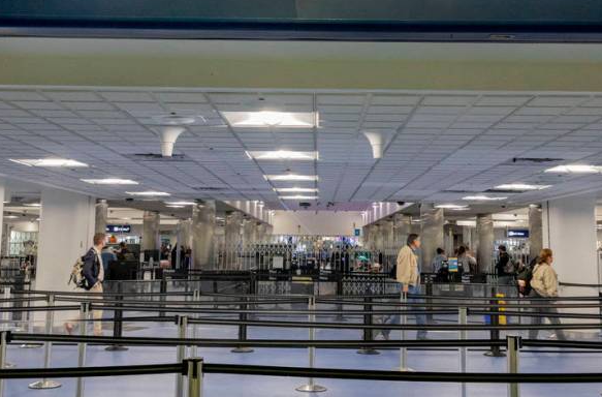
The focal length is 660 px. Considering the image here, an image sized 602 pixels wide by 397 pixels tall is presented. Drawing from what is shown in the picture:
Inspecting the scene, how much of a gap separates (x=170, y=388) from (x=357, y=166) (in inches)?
225

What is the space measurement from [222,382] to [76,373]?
572 centimetres

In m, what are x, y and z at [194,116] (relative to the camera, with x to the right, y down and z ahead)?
(-1.12, -0.87, 6.99)

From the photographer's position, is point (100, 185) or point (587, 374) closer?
point (587, 374)

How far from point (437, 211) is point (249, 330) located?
54.4 feet

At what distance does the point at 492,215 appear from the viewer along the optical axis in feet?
121

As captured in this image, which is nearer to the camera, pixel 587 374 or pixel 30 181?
pixel 587 374

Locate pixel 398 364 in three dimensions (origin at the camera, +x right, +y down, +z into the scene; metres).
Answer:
(1.53, 2.60, 10.55)

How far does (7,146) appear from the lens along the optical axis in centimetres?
932

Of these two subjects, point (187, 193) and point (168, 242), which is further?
point (168, 242)

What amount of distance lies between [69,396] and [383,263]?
2789 centimetres

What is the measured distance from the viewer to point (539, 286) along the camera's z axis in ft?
39.4

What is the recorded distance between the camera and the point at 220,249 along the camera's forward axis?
36884 millimetres

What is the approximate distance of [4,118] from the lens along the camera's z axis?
7064 millimetres

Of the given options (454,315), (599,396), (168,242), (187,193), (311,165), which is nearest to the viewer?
(599,396)

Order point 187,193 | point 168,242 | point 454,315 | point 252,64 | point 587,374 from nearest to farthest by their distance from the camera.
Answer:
1. point 587,374
2. point 252,64
3. point 454,315
4. point 187,193
5. point 168,242

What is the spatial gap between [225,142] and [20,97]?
140 inches

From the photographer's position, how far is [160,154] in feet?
34.3

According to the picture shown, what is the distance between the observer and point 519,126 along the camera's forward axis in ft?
23.6

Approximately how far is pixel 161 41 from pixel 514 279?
15.4 meters

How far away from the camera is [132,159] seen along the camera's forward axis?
36.7 feet

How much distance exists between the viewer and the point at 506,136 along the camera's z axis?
26.4ft

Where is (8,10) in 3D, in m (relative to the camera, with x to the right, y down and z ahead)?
(-1.13, -0.73, 2.56)
